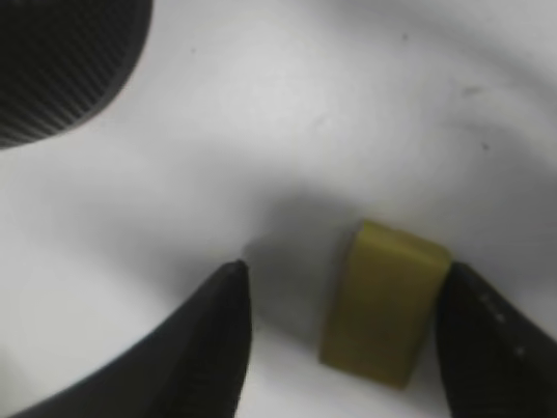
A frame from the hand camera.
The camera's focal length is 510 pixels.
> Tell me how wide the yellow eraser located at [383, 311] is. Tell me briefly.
Roughly 2.2 centimeters.
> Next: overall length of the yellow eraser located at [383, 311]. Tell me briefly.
About 3.6 centimeters, I think.
